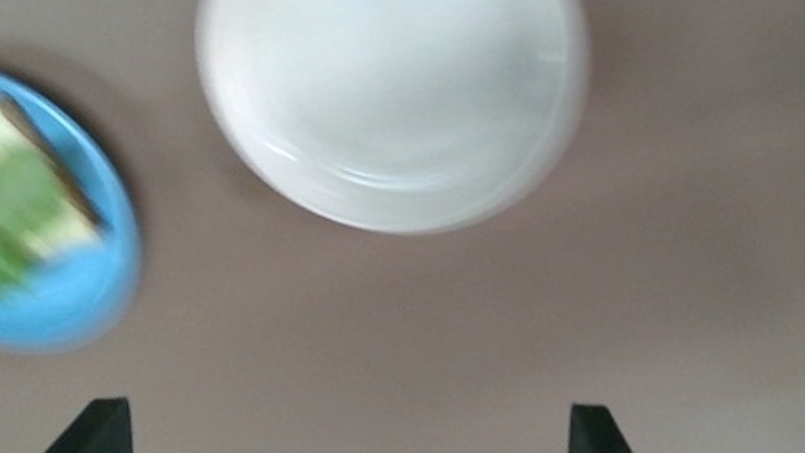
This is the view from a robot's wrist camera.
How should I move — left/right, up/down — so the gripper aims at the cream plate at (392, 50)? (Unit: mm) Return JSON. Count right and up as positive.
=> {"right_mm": 6, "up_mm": 85}
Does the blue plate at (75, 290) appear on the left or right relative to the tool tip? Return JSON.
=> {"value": "left"}
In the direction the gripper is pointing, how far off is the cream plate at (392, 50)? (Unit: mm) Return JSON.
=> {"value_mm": 259}
